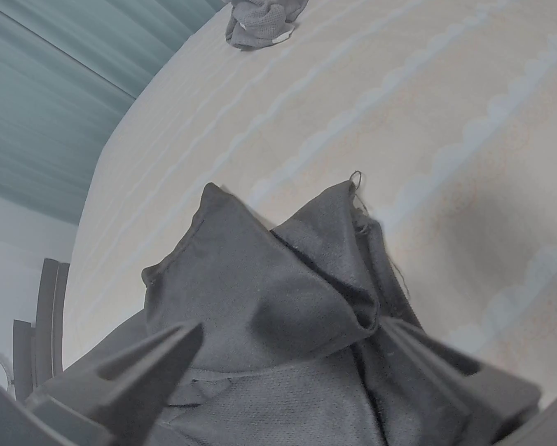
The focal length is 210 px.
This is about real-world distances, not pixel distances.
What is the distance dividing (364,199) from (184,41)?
1.560 meters

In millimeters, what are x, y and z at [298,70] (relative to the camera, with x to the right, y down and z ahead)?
(21, -160, 193)

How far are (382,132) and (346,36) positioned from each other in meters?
0.143

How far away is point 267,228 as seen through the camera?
0.500 feet

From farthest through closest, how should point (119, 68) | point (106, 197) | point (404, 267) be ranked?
1. point (119, 68)
2. point (106, 197)
3. point (404, 267)

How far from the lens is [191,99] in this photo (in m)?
0.341

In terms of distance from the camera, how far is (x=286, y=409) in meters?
0.094

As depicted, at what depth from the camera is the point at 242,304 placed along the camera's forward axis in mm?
128

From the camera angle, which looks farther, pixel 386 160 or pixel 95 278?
pixel 95 278

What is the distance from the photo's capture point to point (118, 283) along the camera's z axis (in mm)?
282

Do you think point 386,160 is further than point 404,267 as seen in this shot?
Yes

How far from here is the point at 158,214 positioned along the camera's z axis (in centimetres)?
25.9

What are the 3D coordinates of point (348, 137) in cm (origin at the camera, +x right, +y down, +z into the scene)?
(4.9, -6.0, 13.9)

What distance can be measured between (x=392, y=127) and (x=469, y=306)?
0.374ft

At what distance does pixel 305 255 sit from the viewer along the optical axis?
0.114 meters

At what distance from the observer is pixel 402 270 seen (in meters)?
0.099

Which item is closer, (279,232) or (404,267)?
(404,267)

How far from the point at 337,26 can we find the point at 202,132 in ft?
0.707

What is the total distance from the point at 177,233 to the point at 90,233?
1.811ft

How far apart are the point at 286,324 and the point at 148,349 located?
65mm

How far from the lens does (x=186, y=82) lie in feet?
1.373

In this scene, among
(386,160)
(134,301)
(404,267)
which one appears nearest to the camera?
(404,267)

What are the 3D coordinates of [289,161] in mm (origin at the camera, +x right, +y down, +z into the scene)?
(8, -47, 161)
